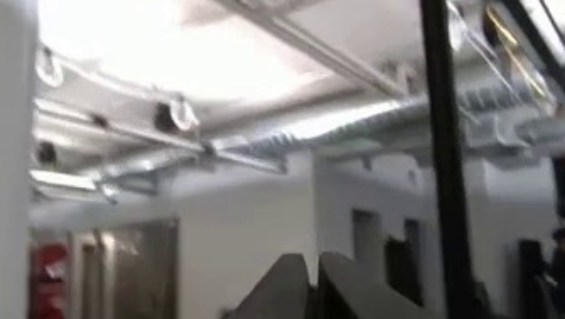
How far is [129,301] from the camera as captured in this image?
5.29 m

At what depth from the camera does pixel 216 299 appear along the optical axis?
5.24 metres

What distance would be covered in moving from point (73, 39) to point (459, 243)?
3997 millimetres

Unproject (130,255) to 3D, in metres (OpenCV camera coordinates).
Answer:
(-1.536, 0.971, 5.435)

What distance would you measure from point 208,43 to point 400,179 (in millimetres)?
2648

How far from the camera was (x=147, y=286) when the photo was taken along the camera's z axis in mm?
5332

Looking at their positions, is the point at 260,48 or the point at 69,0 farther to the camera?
the point at 260,48

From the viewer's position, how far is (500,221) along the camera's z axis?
5.29 metres

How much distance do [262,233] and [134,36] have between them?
2.26m

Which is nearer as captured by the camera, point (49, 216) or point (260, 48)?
point (260, 48)

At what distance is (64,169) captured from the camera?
5528 mm

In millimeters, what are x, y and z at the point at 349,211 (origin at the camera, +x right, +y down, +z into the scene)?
(673, 534, 5582)

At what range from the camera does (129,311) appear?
5.27 metres

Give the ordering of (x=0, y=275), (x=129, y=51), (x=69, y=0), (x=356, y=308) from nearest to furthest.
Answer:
1. (x=356, y=308)
2. (x=0, y=275)
3. (x=69, y=0)
4. (x=129, y=51)

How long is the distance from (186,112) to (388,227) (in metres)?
2.35

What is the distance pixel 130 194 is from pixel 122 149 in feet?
1.59

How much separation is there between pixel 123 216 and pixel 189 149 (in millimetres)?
996

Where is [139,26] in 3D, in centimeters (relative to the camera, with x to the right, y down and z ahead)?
(-107.0, -98.6, 407.1)

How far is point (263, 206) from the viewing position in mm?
5490

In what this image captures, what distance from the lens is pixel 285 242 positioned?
5.34m

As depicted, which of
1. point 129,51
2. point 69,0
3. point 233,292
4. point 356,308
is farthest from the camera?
point 233,292

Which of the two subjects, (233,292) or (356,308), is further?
(233,292)

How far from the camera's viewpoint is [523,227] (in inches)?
207.14
